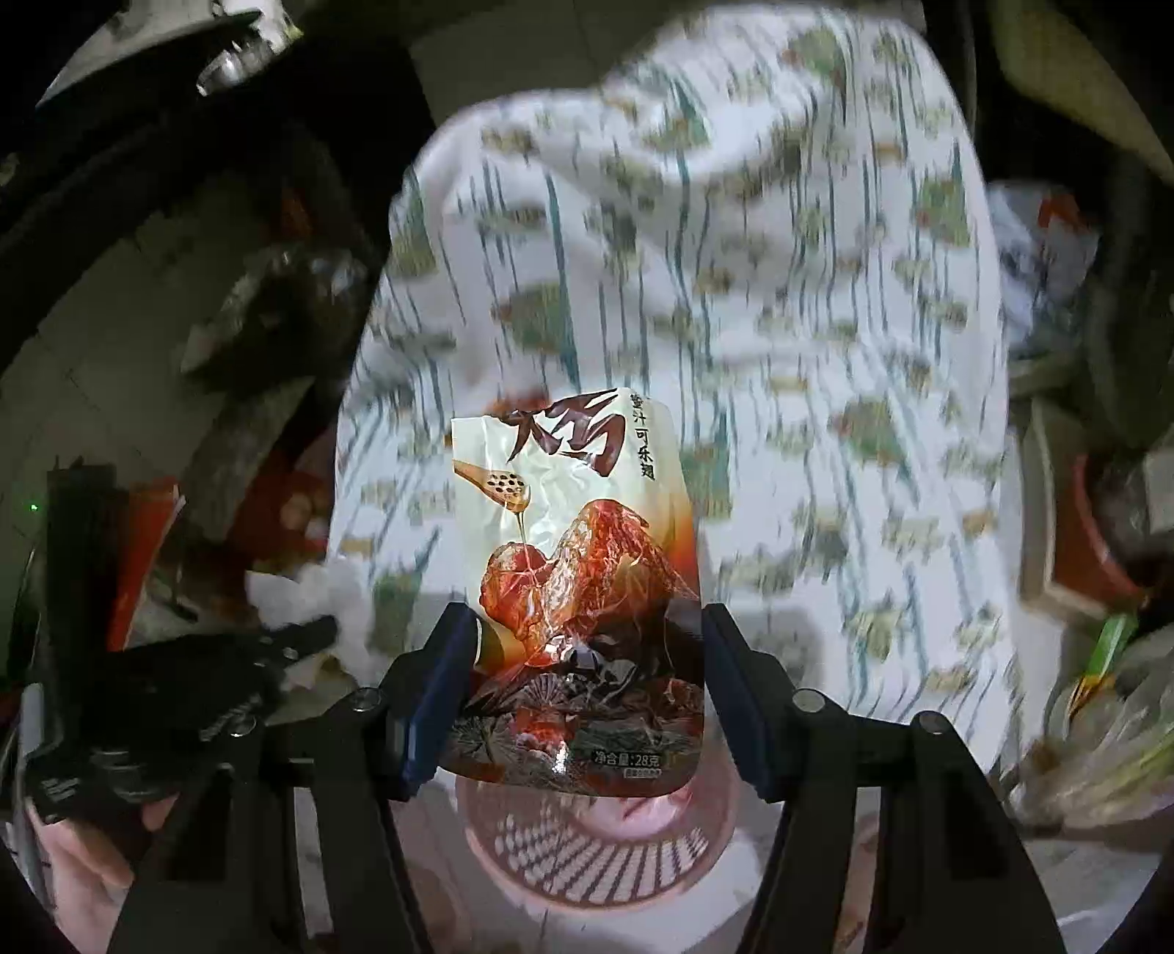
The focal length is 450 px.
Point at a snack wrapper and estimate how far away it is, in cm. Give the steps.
Location: (572, 501)
Edges: (465, 587), (697, 594)
Size in pixels = sqrt((697 - 465)**2 + (594 - 587)**2) = 232 px
Physical size ~ 6.2 cm
Distance = focal length * physical size / size in pixels = 450 * 6.2 / 232 = 12.0 cm
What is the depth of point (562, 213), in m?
0.274
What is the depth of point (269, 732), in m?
0.062
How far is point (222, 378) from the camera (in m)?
0.542
